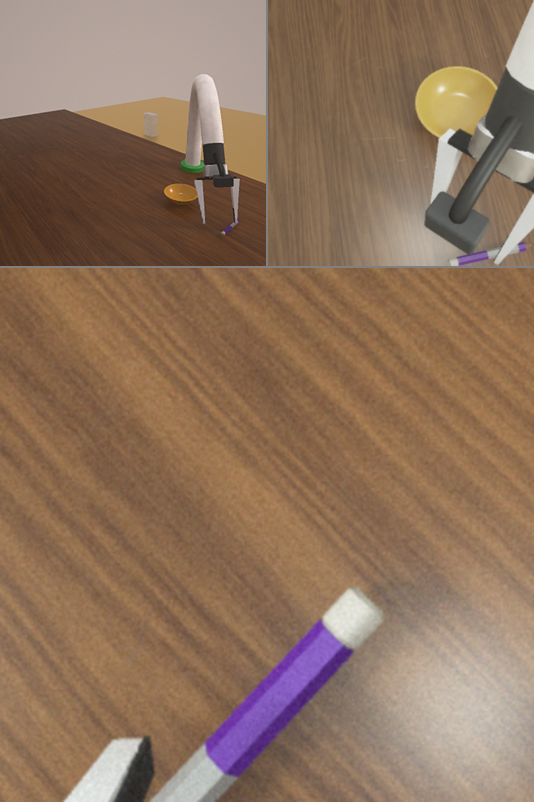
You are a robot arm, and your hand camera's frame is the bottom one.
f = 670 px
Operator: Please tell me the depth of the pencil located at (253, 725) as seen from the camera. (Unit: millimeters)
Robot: 129 millimeters
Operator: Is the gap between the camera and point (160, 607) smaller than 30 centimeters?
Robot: yes
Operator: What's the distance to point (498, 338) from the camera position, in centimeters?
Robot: 13 centimeters
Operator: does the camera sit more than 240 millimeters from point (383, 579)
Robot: no
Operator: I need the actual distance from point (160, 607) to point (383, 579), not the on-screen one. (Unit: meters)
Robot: 0.05 meters
